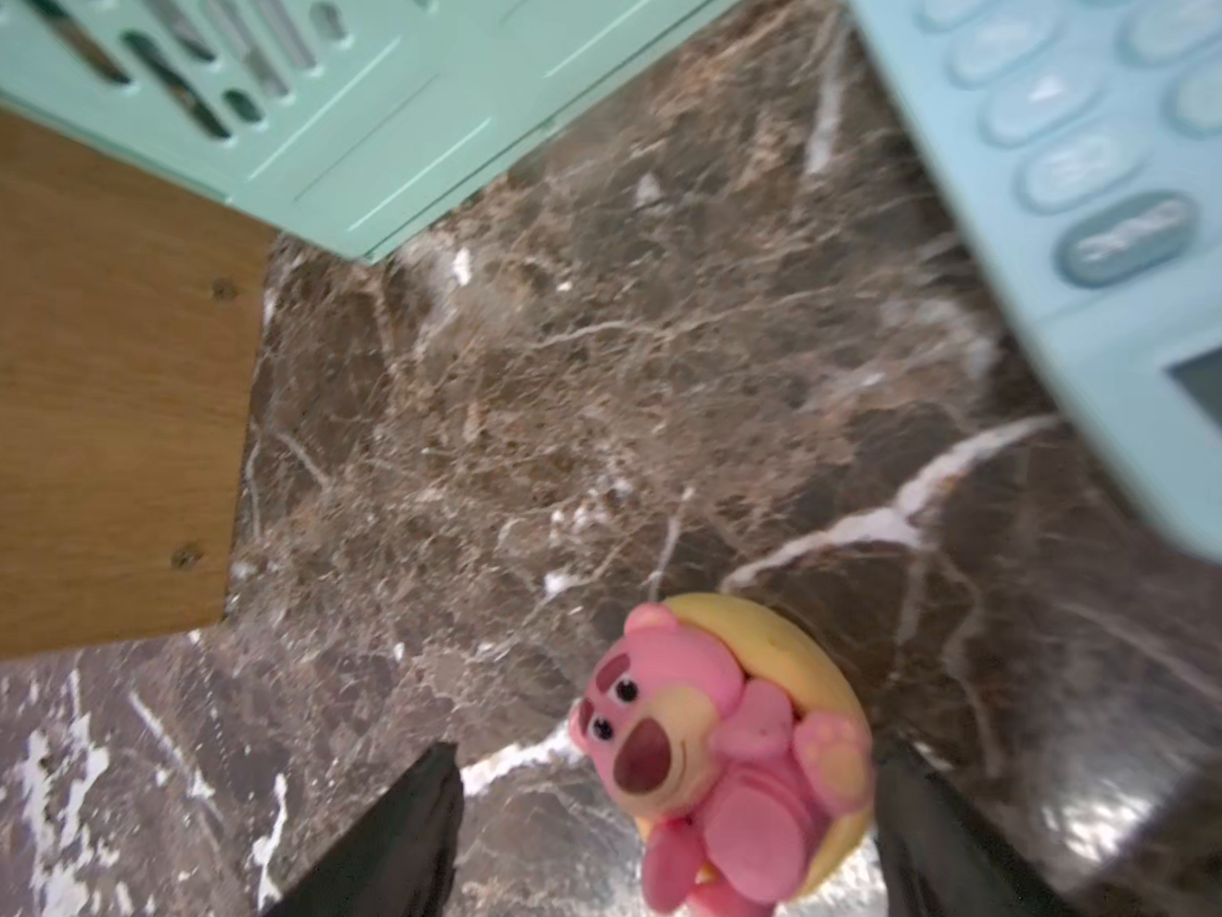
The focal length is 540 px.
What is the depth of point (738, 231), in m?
0.137
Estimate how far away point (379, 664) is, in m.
0.180
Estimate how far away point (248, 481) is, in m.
0.215
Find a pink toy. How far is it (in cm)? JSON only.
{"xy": [714, 764], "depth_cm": 9.4}
